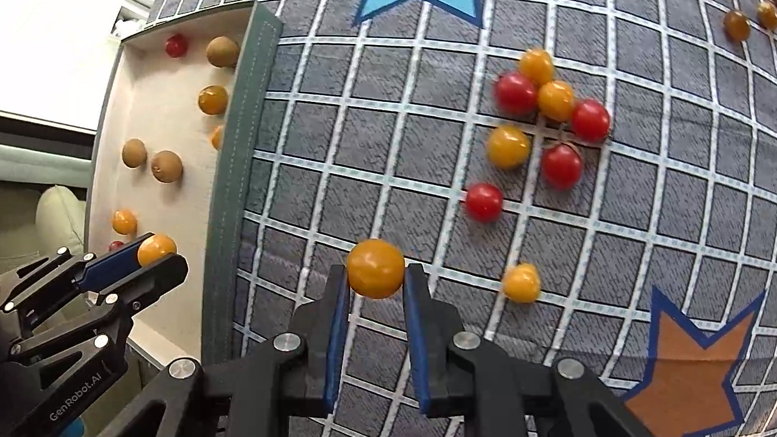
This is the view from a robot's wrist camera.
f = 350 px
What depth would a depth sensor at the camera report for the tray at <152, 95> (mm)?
approx. 288 millimetres
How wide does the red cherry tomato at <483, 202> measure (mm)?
approx. 19 millimetres
